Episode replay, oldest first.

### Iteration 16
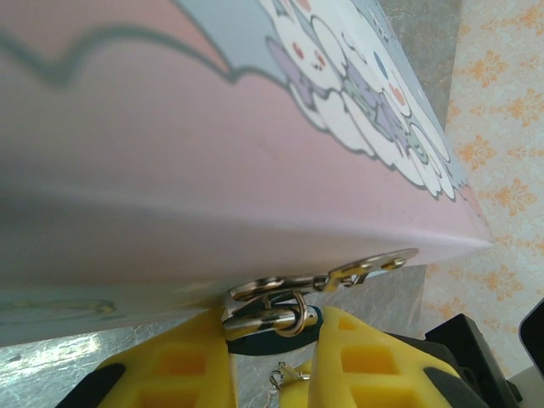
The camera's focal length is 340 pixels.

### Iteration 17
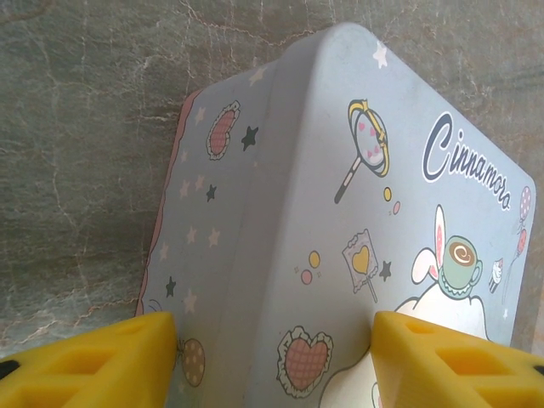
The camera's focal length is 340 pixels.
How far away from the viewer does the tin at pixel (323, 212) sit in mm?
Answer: 75
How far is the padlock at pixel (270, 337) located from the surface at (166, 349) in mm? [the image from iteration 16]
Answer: 24
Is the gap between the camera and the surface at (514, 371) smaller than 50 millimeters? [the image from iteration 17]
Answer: No.
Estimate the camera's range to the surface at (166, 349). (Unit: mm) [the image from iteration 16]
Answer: 70
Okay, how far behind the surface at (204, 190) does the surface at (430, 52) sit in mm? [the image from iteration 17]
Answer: 144
